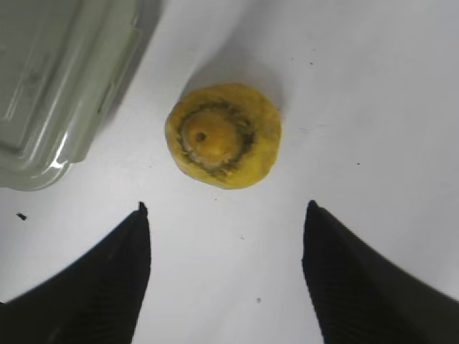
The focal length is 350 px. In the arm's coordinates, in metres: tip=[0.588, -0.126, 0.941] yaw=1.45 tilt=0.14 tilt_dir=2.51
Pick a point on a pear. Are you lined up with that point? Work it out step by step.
Pear: at (224, 135)
Spot straight below the gripper: (215, 166)
Error right in the picture ~ 0.005 m
Error up in the picture ~ 0.017 m
Picture right, in the arm's axes = (cos(yaw), sin(yaw)) = (cos(1.45), sin(1.45)) = (0.121, 0.993)
Picture up, in the arm's axes = (-sin(yaw), cos(yaw)) = (-0.993, 0.121)
Move = error right * picture right + error up * picture up = 0.005 * (0.121, 0.993) + 0.017 * (-0.993, 0.121) = (-0.016, 0.007) m
New position = tip + move = (0.588, -0.126) + (-0.016, 0.007) = (0.572, -0.119) m
Length of the move = sqrt((-0.016)**2 + 0.007**2) = 0.017 m
Lined up (within 0.02 m)? 0.017 < 0.02, so yes
